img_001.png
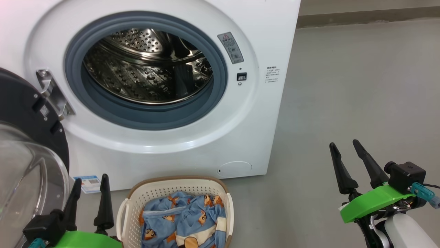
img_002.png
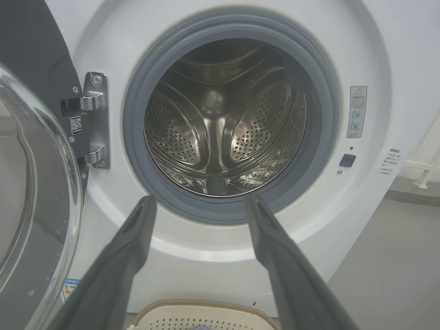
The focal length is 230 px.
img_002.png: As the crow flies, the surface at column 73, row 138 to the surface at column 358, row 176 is 423 mm.
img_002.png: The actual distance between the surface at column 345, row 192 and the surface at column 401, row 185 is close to 1235 mm.
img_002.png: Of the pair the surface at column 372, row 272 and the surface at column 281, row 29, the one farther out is the surface at column 372, row 272.
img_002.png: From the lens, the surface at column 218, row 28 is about 258 mm away.
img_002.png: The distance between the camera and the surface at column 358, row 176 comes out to 390 mm.
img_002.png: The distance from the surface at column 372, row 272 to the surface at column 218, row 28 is 933 mm.
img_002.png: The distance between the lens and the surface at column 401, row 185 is 1329 mm.
